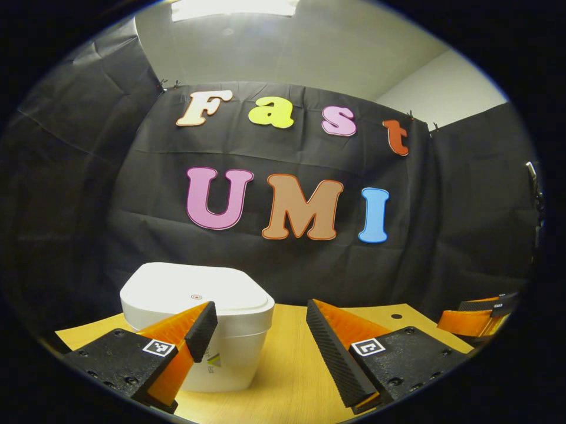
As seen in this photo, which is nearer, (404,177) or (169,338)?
(169,338)

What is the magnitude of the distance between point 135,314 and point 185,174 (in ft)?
2.314

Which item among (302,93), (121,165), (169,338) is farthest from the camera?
(302,93)

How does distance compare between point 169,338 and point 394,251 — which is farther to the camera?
point 394,251

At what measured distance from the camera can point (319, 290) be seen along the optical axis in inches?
29.90

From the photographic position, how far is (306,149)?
773mm

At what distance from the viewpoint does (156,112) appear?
71.0 centimetres

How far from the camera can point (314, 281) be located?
757mm

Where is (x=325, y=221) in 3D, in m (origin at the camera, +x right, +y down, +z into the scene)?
(0.177, 0.045, 0.755)

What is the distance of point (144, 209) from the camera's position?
670 millimetres

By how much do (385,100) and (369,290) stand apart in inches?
90.74

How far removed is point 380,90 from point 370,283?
95.13 inches

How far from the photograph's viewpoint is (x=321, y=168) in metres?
0.755

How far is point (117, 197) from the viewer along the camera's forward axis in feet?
2.059

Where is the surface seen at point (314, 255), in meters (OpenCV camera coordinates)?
(0.135, 0.208, 0.756)

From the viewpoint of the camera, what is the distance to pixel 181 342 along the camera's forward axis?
7.0 centimetres

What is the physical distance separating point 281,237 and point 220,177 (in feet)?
1.219
